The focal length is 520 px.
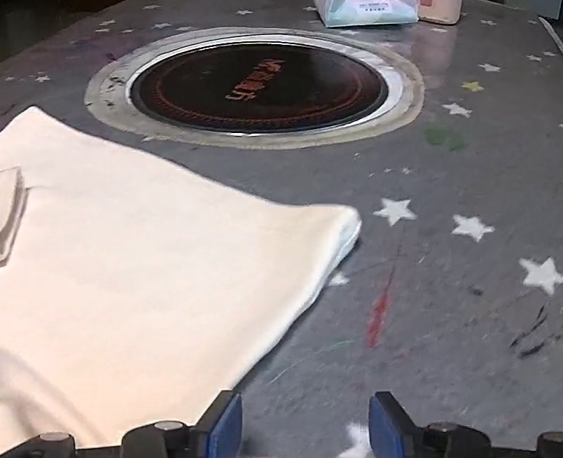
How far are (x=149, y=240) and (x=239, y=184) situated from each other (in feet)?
0.247

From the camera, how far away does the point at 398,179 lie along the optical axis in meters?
0.326

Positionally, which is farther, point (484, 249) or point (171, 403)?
point (484, 249)

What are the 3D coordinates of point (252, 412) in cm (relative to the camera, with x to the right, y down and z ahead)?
(-1.2, 7.0, 19.0)

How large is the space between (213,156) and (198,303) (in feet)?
0.470

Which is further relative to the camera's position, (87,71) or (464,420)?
(87,71)

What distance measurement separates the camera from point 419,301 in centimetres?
24.0

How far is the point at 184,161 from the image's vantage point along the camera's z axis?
34.1cm

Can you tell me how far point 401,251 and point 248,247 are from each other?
0.262ft

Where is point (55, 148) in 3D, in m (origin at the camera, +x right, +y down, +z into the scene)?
(-0.161, -0.060, 0.345)

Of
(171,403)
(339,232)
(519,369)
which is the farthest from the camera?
(339,232)

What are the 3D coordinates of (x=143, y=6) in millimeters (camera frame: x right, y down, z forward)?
(-210, -339, 720)

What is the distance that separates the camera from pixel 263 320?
219mm

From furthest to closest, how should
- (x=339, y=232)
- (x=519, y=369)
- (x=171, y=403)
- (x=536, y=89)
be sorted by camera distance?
(x=536, y=89) → (x=339, y=232) → (x=519, y=369) → (x=171, y=403)

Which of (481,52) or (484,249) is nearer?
(484,249)

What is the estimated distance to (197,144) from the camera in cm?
36.1

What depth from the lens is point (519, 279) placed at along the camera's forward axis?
0.253m

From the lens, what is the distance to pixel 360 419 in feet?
0.617

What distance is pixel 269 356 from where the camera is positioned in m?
0.212

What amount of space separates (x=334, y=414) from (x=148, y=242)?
0.133 meters

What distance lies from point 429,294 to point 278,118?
0.214m

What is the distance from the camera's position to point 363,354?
8.43 inches

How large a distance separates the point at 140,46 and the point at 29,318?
41.9 centimetres
